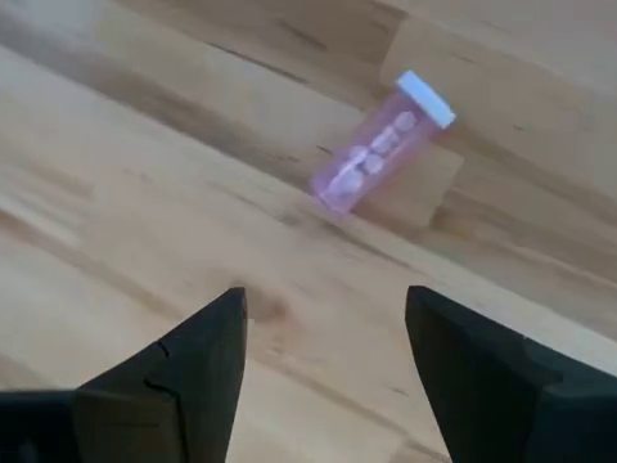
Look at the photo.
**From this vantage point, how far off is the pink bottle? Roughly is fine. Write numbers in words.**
Seven inches

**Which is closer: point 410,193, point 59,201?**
Point 410,193

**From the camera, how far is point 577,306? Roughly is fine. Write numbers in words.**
Seven inches

